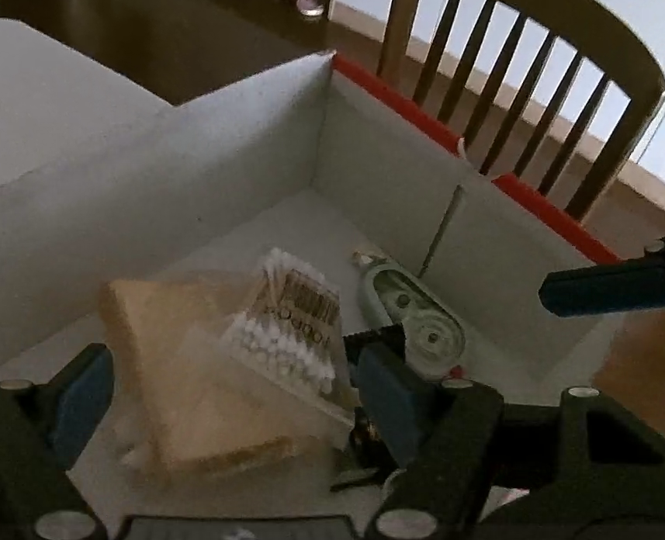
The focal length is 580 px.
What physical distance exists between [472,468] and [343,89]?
0.275 meters

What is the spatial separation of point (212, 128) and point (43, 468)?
234 mm

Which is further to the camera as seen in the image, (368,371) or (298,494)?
(298,494)

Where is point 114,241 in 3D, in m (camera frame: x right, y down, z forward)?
(-0.109, -0.013, 0.277)

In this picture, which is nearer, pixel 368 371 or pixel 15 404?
pixel 15 404

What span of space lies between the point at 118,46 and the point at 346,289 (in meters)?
1.747

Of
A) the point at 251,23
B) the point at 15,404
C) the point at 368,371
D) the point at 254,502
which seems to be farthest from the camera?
the point at 251,23

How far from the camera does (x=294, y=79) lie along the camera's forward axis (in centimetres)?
30.2

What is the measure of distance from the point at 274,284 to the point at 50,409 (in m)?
0.174

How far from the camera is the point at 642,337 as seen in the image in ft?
4.653

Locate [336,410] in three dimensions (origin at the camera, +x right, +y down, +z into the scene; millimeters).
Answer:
(3, 59, 240)

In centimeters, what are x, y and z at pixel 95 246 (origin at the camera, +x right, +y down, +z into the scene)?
(-11.6, -1.1, 26.8)

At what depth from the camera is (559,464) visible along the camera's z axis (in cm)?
7.8

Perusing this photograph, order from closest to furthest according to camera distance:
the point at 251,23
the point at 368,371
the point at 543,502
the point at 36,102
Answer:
the point at 543,502
the point at 368,371
the point at 36,102
the point at 251,23

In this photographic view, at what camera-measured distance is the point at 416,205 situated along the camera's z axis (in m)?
0.327

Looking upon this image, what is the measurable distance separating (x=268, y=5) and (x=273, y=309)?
2.089 meters

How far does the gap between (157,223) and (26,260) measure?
7.6cm

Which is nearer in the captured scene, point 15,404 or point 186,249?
point 15,404

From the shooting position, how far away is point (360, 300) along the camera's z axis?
33.6 cm

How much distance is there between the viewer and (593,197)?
774 millimetres

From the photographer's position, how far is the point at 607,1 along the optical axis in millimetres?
1422

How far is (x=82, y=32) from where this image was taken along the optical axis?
1768mm

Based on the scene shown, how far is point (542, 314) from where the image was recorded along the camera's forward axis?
300mm
